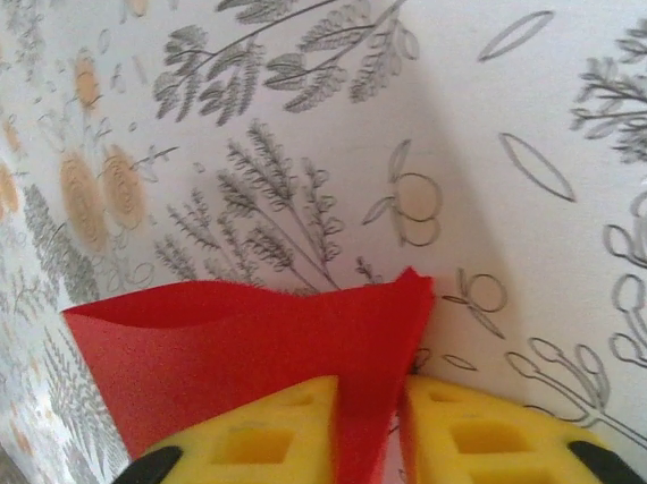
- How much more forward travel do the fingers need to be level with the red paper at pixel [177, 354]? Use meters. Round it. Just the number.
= 0.02
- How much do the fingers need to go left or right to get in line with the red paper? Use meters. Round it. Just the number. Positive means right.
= -0.05
